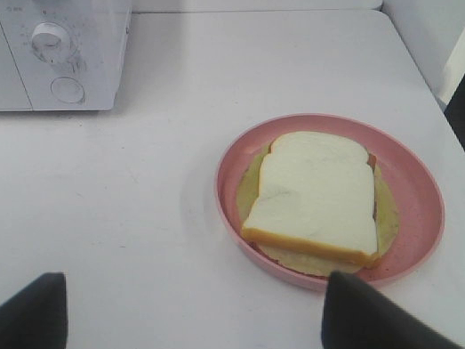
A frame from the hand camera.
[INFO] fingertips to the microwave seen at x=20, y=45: left 171 millimetres, up 45 millimetres and forward 377 millimetres
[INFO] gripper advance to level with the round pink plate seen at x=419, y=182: 306 millimetres
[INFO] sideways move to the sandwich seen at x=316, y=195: right 111 millimetres
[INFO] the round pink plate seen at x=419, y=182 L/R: right
